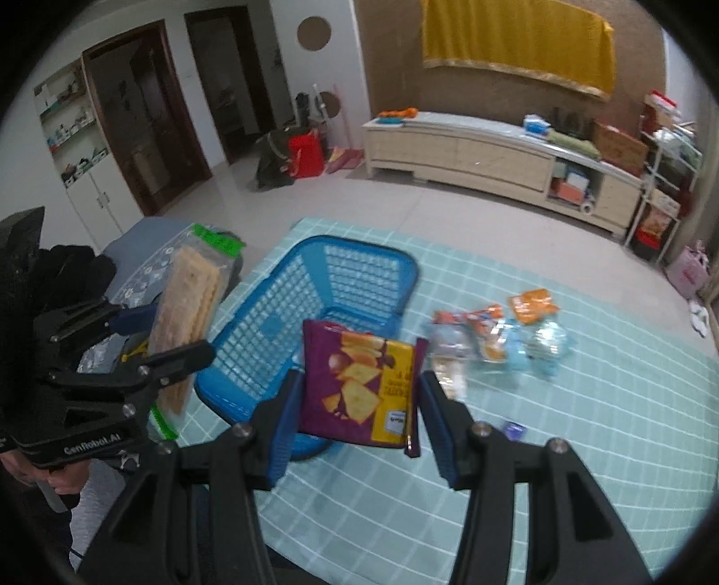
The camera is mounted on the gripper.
**Question:** What is the true 3D distance from the teal checked tablecloth at pixel (584, 405) to the blue basket at pixel (342, 279)?
1) 40.9 cm
2) 27.2 cm
**Answer:** 1

**Question:** Distance of the blue basket at pixel (342, 279) from the lens?
1) 78.7 cm
2) 40.3 cm
3) 20.7 cm
**Answer:** 2

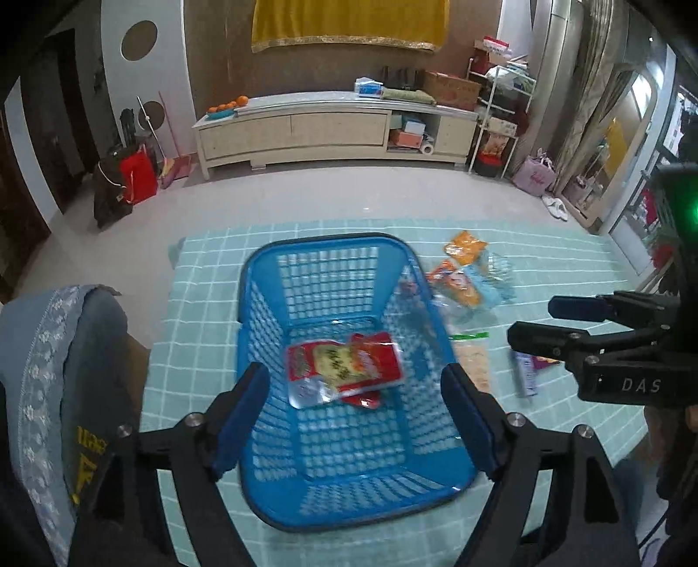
**Question:** What is the true 3D distance from the point at (488, 361) to the long cabinet at pixel (332, 127)?
1) 75.4 cm
2) 282.2 cm
3) 39.0 cm
4) 145.9 cm
**Answer:** 4

**Question:** Distance of the point at (306, 478) from the lens?
1) 24.5 cm
2) 12.2 cm
**Answer:** 1

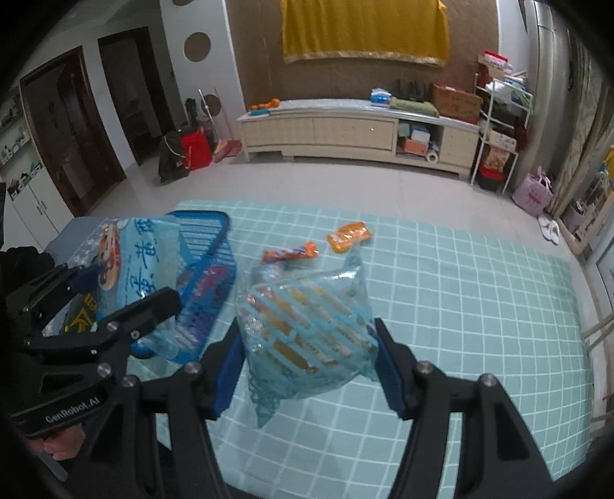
**Question:** What is the true 3D distance from the small orange packet at pixel (349, 236) to the orange wrapper at pixel (290, 251)?
1) 7.5 cm
2) 13.0 cm
**Answer:** 2

**Question:** Distance of the orange wrapper at pixel (290, 251) from the lens?
1) 25.0 cm
2) 8.3 cm
3) 43.4 cm
4) 14.4 cm
**Answer:** 3

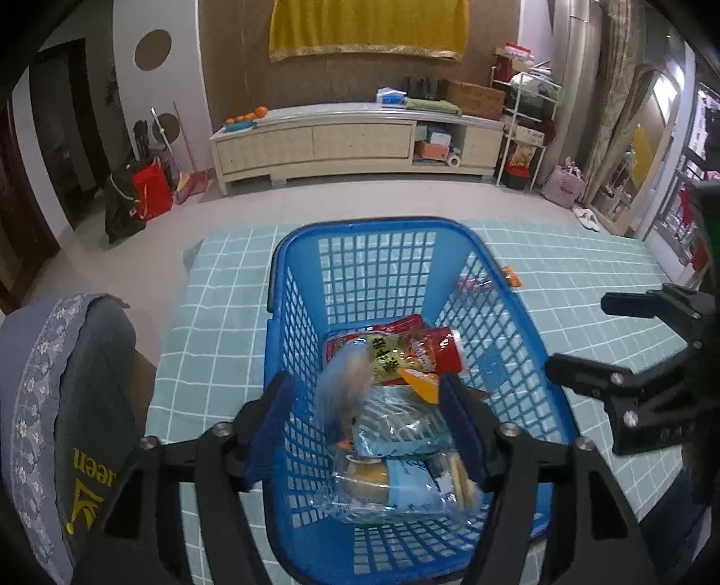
**Question:** What is the true 3D distance from the round bun at pixel (367, 472) to the yellow-green packet at pixel (389, 355)?
1) 5.7 cm
2) 11.9 cm
**Answer:** 2

**Question:** Distance of the blurred bluish packet at pixel (344, 383) from the lens?
1) 21.3 cm
2) 12.5 cm
**Answer:** 1

